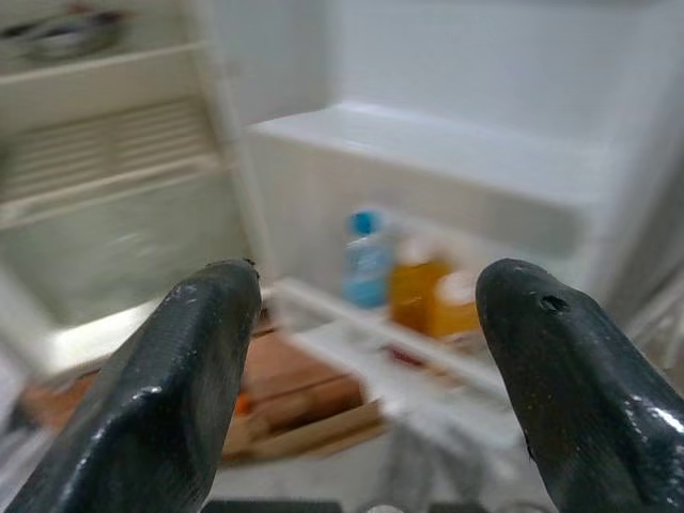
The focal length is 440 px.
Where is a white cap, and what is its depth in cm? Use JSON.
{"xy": [454, 289], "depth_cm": 43.9}
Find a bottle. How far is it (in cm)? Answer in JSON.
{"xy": [369, 257], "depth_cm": 47.9}
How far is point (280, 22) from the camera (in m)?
0.382
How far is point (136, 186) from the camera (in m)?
0.649
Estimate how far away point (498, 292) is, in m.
0.091
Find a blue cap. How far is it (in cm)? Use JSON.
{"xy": [364, 221], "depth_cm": 45.8}
